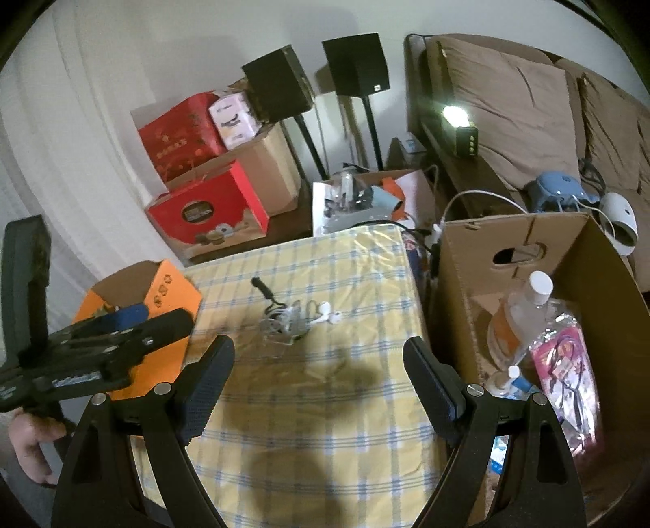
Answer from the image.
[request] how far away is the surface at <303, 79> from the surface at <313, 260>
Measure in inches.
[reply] About 24.2 in.
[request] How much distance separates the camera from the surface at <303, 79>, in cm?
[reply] The camera is 59.8 cm from the surface at <303, 79>.
